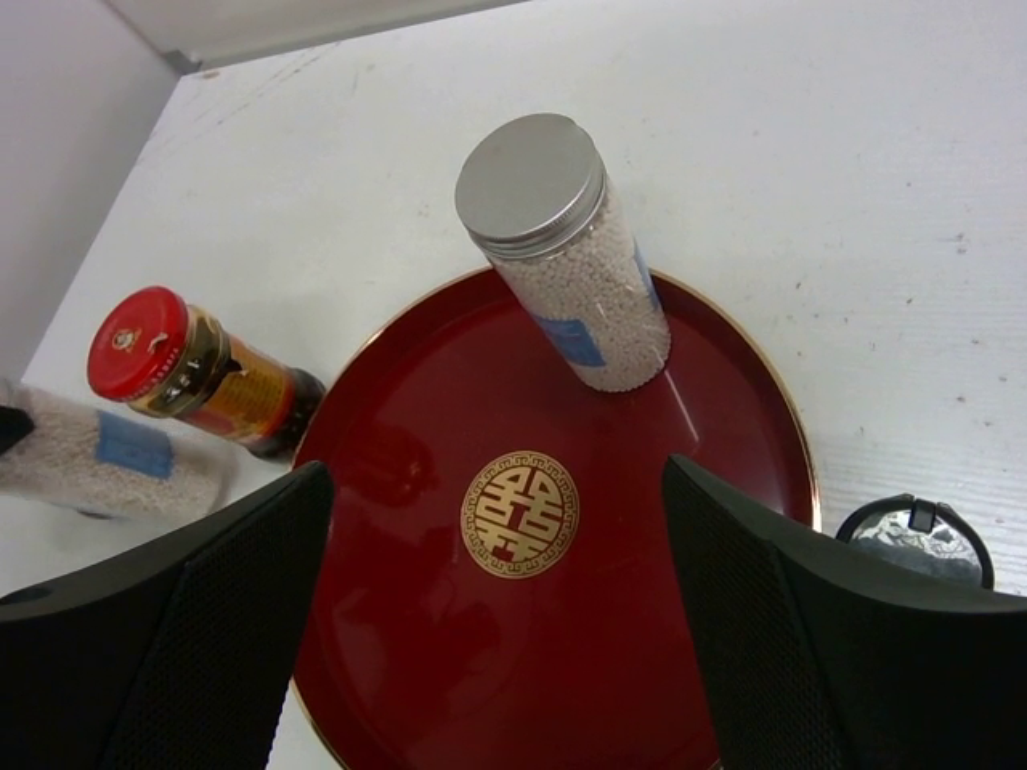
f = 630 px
The silver cap — how wide is it in reality?
A: 0.106 meters
B: 0.055 meters
C: 0.203 meters
Answer:
B
What's the range from the camera to the round dark-red tray?
A: 0.334 meters
B: 0.177 meters
Answer:
A
The silver cap and the red-capped jar: which of them is farther from the lens?
A: the red-capped jar
B: the silver cap
Answer:
A
